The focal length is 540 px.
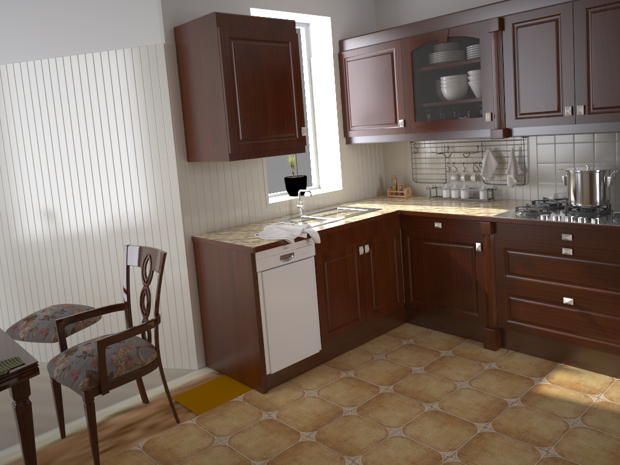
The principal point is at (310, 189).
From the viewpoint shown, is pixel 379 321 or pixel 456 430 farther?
pixel 379 321

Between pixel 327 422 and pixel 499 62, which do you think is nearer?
pixel 327 422

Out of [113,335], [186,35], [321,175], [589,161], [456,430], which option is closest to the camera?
[113,335]

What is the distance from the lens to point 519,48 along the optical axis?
300cm

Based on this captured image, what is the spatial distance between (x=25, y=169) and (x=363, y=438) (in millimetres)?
2597

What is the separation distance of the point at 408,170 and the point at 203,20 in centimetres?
207

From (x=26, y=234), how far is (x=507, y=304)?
3.03 meters

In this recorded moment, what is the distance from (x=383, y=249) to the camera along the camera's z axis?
3.52 metres

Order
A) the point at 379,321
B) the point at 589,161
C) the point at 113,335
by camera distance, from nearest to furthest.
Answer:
the point at 113,335
the point at 589,161
the point at 379,321

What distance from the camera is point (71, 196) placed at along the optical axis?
3.34m

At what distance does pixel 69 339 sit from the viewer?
3.48 meters

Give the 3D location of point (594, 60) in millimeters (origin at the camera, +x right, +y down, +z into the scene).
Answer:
(1448, -655, 2720)

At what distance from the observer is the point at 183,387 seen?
10.0 ft

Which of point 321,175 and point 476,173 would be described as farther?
point 321,175

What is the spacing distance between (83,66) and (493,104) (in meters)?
2.44

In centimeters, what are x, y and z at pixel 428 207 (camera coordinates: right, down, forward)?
(79, 12, 356)

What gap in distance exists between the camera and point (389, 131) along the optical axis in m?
3.75

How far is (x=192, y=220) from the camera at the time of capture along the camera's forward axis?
10.5 feet

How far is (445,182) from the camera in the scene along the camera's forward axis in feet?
13.1

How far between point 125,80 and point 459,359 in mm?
2537

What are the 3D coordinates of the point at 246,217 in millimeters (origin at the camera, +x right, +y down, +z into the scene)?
(-415, 182, 3477)

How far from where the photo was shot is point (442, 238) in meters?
3.40

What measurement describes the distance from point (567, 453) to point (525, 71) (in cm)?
192
